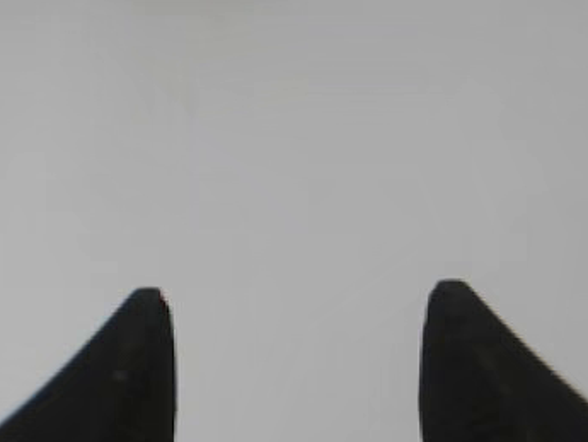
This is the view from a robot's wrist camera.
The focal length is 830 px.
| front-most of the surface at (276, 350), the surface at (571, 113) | The surface at (276, 350). |
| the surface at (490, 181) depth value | 41 centimeters. |
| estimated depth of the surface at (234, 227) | 40 centimeters. |
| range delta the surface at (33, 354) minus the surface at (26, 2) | -13 centimeters. |
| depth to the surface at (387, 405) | 35 centimeters. |
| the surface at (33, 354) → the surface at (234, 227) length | 10 centimeters. |
